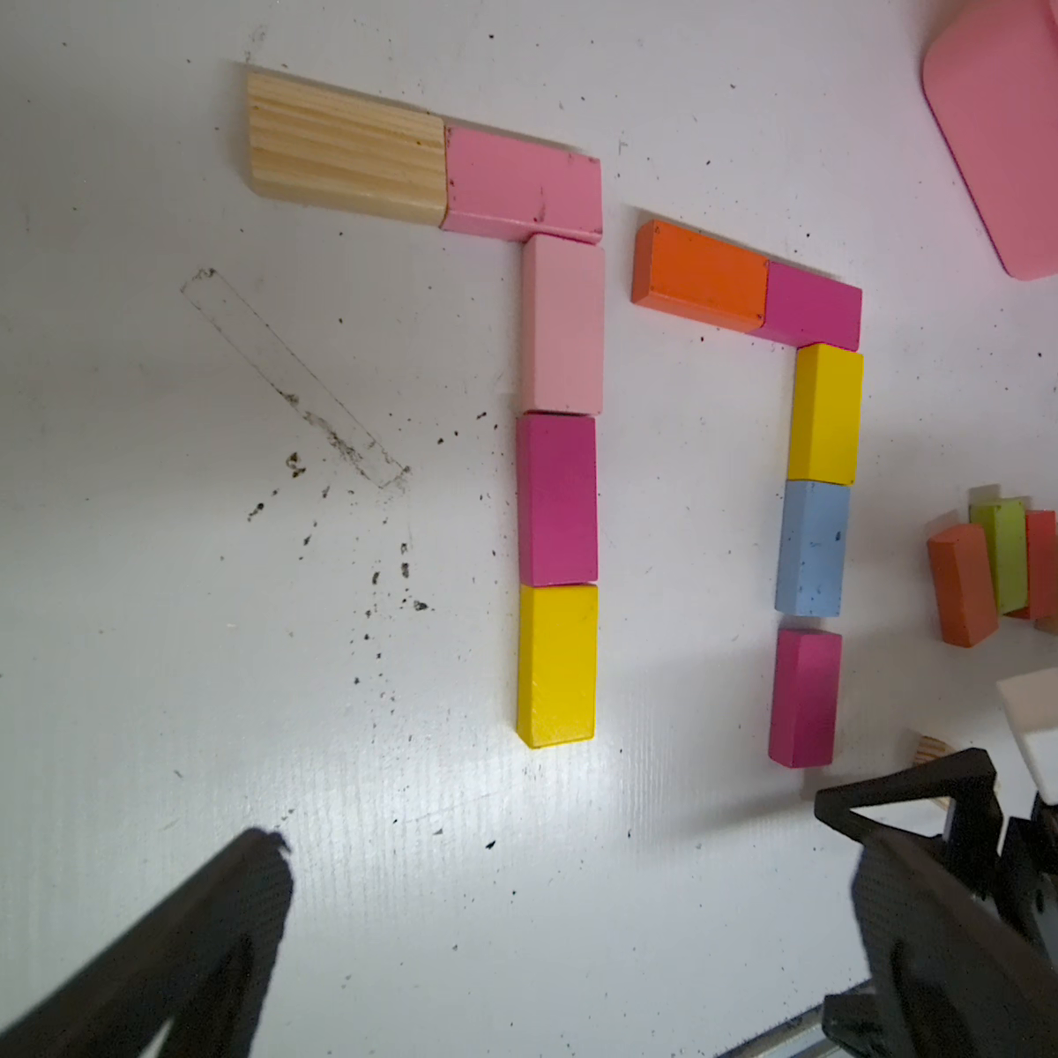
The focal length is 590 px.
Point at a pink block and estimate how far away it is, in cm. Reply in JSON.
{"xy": [522, 189], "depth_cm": 21.4}
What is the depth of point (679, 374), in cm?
26.1
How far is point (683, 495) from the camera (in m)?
0.26
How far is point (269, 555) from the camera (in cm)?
19.7
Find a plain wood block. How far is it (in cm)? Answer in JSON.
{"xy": [340, 152], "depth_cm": 18.9}
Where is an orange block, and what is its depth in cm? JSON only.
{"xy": [698, 277], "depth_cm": 24.7}
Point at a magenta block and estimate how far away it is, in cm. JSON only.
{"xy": [810, 651], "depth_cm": 27.9}
